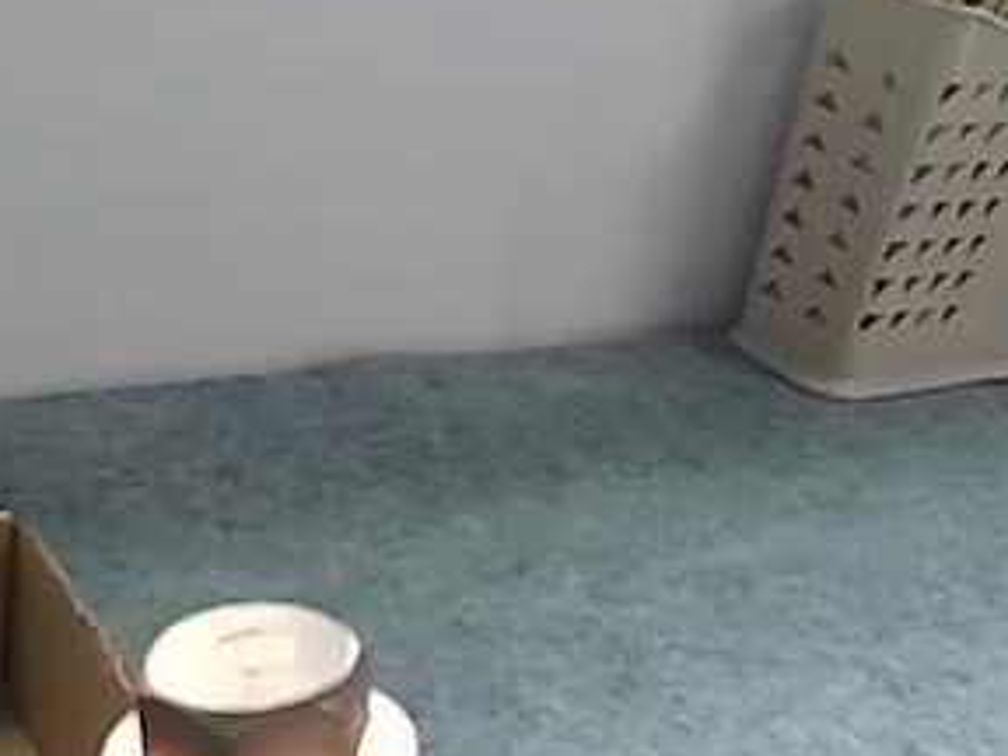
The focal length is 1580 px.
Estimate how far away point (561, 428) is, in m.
0.68
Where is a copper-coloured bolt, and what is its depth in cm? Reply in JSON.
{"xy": [260, 726], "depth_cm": 10.9}
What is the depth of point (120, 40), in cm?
58.8
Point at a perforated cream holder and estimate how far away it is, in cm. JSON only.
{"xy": [950, 173], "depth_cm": 69.8}
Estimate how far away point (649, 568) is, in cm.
58.6
